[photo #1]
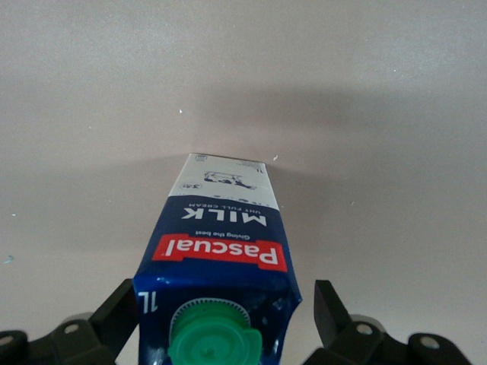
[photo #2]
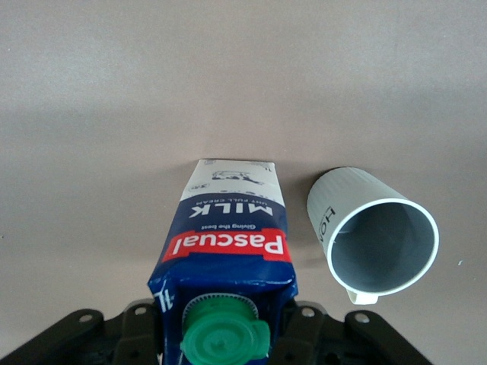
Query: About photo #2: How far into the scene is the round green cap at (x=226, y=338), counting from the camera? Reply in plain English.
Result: Seen from the camera, the round green cap at (x=226, y=338) lies at a depth of 0.113 m.
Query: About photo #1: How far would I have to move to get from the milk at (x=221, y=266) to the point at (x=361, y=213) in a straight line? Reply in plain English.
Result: The 3D distance between the milk at (x=221, y=266) and the point at (x=361, y=213) comes to 0.243 m.
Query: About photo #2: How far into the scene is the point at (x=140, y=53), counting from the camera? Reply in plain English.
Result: Seen from the camera, the point at (x=140, y=53) lies at a depth of 0.262 m.
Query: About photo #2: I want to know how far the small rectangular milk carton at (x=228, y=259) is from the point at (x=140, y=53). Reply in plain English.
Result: The actual distance between the small rectangular milk carton at (x=228, y=259) and the point at (x=140, y=53) is close to 0.220 m.
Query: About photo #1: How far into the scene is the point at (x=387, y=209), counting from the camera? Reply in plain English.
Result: The depth of the point at (x=387, y=209) is 0.321 m.
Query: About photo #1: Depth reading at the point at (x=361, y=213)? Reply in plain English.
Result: In camera coordinates, the point at (x=361, y=213) has a depth of 0.321 m.
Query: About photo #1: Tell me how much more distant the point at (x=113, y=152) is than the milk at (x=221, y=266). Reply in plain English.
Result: How much farther the point at (x=113, y=152) is than the milk at (x=221, y=266) from the camera: 0.163 m.
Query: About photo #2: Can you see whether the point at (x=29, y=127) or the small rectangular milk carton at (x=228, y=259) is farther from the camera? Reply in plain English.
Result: Between the point at (x=29, y=127) and the small rectangular milk carton at (x=228, y=259), the more distant from the lens is the point at (x=29, y=127).
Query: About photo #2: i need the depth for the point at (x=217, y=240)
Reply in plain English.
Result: The point at (x=217, y=240) is at a depth of 0.138 m.
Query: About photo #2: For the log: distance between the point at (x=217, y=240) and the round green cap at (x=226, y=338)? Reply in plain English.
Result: The vector from the point at (x=217, y=240) to the round green cap at (x=226, y=338) has a length of 0.042 m.
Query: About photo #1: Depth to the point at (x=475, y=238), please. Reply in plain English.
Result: The point at (x=475, y=238) sits 0.342 m from the camera.
